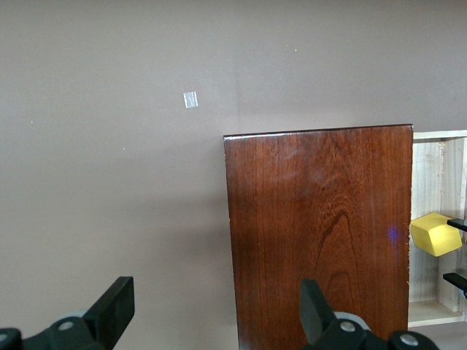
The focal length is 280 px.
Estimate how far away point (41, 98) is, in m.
0.545
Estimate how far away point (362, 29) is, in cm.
55.6
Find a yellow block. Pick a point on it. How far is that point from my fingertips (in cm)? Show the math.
Where the fingertips would meet: at (218, 285), depth ~ 16.4 cm
Yellow block: at (438, 238), depth ~ 44.9 cm
Ahead = object depth - fingertip depth = 44.9 - 16.4 = 28.5 cm
Right of the fingertips ~ 33.6 cm
Down from the fingertips ~ 3.5 cm
Total distance = sqrt(ahead**2 + right**2 + down**2) = sqrt(28.5**2 + 33.6**2 + 3.5**2) = 44.2 cm
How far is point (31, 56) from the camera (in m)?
0.533
